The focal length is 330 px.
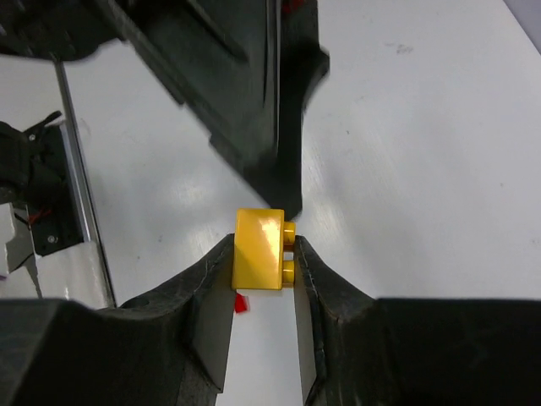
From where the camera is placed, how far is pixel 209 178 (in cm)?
48.7

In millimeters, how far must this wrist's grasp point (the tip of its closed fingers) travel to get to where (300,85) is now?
114

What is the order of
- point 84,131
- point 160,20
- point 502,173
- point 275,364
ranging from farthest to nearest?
point 84,131 → point 502,173 → point 275,364 → point 160,20

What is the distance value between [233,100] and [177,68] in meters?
0.024

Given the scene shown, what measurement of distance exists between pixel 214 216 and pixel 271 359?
0.206 meters

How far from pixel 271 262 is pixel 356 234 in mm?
341

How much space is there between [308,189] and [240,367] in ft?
0.821

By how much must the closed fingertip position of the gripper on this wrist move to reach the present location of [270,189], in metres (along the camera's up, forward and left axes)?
(0.026, 0.045, -0.002)

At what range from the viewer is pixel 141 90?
0.536 metres

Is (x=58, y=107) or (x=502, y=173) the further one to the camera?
(x=58, y=107)

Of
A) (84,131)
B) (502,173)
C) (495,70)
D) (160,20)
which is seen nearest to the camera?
(160,20)

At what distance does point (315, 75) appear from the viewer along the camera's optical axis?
21.4 centimetres

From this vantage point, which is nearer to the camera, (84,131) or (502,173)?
(502,173)

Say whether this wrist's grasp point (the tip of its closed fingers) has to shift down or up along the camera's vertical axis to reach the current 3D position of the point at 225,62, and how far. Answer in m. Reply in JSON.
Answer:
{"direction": "up", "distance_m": 0.066}

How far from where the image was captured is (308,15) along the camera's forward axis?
0.188m

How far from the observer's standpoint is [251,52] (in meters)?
0.111

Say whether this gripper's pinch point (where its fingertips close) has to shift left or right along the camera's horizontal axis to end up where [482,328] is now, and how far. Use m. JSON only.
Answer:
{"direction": "right", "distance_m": 0.025}

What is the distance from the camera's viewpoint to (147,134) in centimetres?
51.5

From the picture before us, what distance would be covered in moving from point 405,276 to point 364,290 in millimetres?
56

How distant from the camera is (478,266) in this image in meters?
0.422

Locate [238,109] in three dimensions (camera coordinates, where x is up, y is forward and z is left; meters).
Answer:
(0.030, 0.109, 0.013)

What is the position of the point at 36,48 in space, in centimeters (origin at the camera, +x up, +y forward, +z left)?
(9.5, 20.5, 15.0)

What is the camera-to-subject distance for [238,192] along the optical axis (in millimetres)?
478

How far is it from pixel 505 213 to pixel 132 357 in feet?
1.652

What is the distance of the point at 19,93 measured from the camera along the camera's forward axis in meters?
0.551

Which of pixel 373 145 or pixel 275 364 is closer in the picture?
pixel 275 364

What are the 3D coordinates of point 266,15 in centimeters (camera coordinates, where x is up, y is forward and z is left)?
(6.2, 11.1, 0.4)
